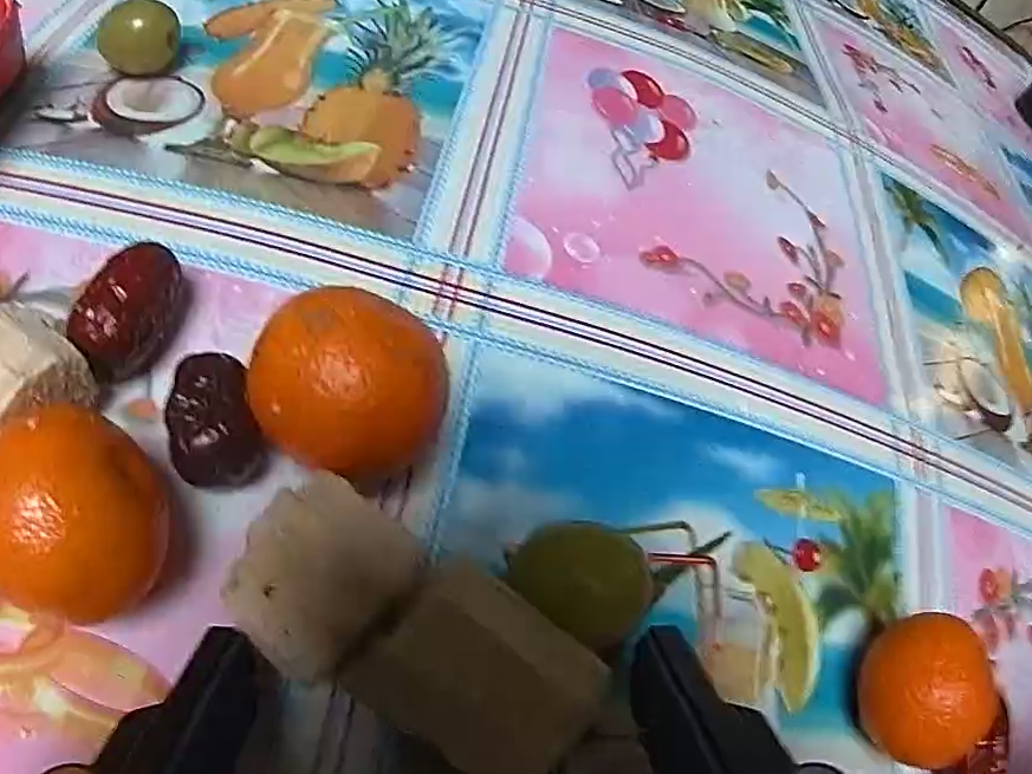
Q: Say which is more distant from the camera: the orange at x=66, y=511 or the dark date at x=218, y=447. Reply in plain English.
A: When the orange at x=66, y=511 and the dark date at x=218, y=447 are compared by camera distance, the farther is the dark date.
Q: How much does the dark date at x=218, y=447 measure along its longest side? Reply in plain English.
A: From one end to the other, the dark date at x=218, y=447 is roughly 2.6 centimeters.
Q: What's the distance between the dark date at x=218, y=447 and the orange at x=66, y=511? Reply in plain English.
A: The dark date at x=218, y=447 and the orange at x=66, y=511 sit about 3.3 centimeters from each other.
